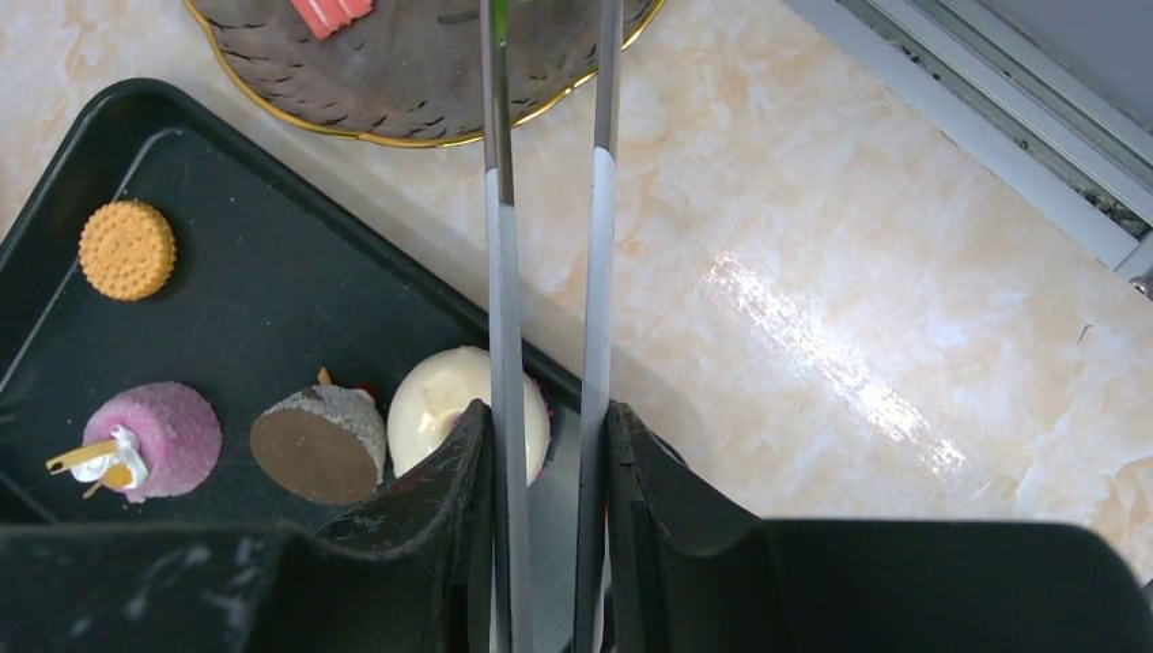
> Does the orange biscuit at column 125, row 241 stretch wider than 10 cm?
no
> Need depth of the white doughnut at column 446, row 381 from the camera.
Somewhere near 24 cm.
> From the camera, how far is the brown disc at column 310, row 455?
The camera is 24 cm from the brown disc at column 310, row 455.
